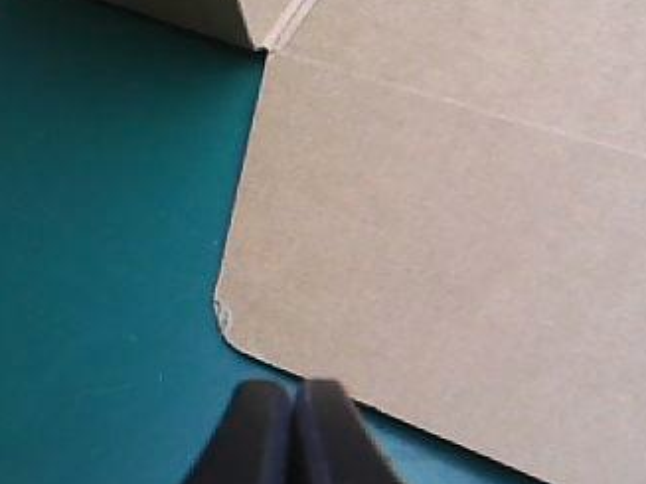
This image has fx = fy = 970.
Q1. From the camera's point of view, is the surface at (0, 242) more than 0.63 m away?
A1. No.

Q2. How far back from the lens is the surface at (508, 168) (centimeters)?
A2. It's roughly 28.8 cm from the lens.

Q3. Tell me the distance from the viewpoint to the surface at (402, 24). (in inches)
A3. Around 12.5 in.

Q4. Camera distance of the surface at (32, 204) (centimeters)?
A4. 28.3 cm.

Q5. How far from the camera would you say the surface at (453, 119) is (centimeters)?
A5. The depth is 29.8 cm.

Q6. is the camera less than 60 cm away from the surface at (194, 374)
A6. Yes.

